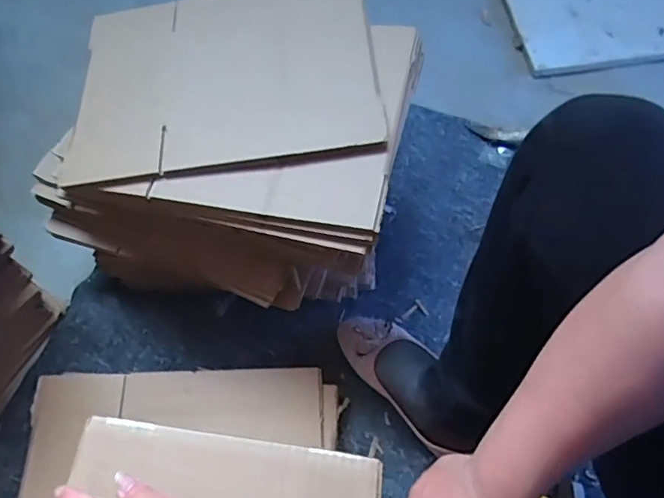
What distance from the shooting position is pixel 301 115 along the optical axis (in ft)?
1.981

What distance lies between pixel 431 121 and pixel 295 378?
49.7 cm

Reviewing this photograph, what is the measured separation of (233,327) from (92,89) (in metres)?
0.373

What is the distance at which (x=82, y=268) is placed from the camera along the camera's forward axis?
0.837m

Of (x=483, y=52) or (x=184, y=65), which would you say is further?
(x=483, y=52)

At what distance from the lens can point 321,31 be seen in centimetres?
62.4

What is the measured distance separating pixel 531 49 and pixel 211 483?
91.8 cm

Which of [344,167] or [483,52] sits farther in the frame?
[483,52]

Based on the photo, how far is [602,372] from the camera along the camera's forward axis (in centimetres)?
34.1

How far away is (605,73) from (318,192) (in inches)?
26.93

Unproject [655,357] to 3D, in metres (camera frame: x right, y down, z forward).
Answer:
(0.184, 0.061, 0.325)

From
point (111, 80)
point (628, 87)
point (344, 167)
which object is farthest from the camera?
point (628, 87)

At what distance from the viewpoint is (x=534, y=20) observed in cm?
103.2

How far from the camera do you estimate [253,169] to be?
595mm

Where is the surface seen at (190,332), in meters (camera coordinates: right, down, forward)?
(-0.204, 0.120, 0.774)

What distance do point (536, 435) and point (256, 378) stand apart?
42.1 cm

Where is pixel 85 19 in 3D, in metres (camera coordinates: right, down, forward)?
(-0.522, -0.486, 1.096)

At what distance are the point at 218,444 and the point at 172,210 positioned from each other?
0.847ft

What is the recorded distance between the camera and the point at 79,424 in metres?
0.688

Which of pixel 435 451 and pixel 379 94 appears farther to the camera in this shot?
pixel 435 451

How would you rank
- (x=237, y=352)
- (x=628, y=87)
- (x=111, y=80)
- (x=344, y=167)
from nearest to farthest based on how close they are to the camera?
1. (x=344, y=167)
2. (x=111, y=80)
3. (x=237, y=352)
4. (x=628, y=87)

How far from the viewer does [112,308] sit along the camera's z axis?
2.553 feet

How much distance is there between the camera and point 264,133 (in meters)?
0.605
